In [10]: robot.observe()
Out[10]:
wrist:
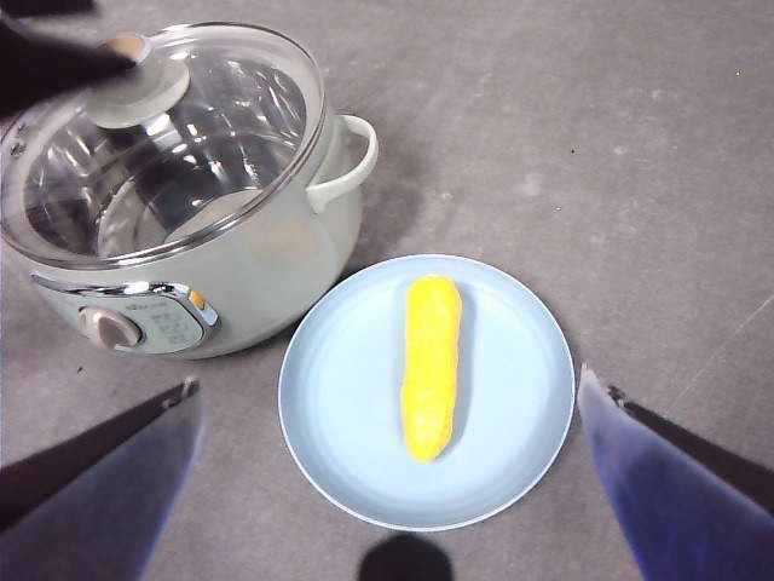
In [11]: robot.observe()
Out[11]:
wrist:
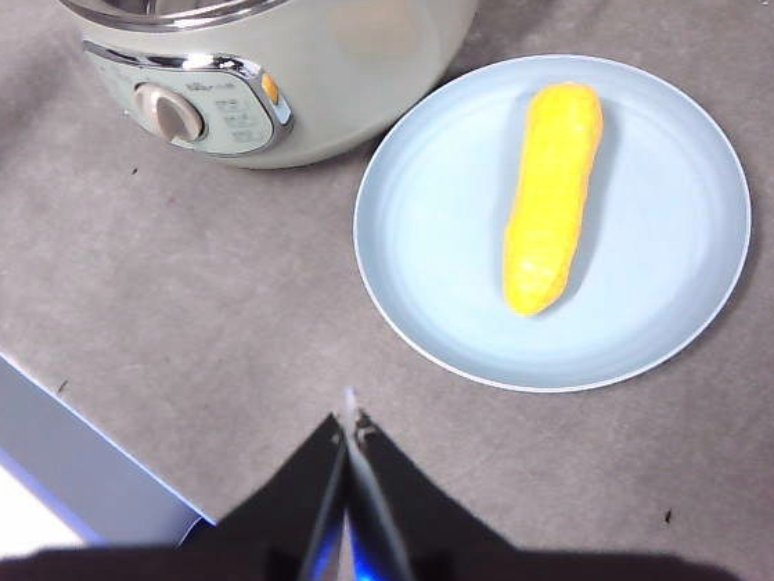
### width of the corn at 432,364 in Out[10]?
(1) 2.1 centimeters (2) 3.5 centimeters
2

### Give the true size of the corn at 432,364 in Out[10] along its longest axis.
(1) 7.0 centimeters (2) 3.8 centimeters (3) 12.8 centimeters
3

